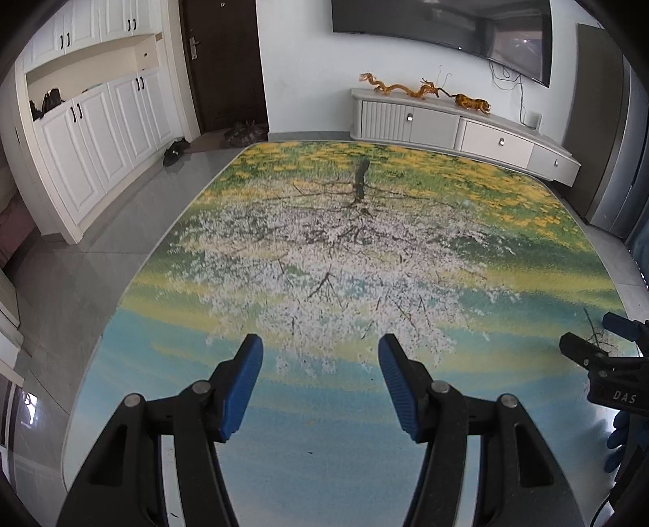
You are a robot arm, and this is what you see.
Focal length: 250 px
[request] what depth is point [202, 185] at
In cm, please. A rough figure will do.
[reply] 131 centimetres.
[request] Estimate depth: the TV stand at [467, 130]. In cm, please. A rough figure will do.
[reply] 110 centimetres.
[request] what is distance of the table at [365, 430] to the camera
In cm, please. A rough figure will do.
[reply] 11 centimetres.
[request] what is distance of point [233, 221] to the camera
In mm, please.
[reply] 242 millimetres.
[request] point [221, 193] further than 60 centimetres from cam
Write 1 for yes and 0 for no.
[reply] 0
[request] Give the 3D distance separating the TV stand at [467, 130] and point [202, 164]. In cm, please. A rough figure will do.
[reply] 177 centimetres.
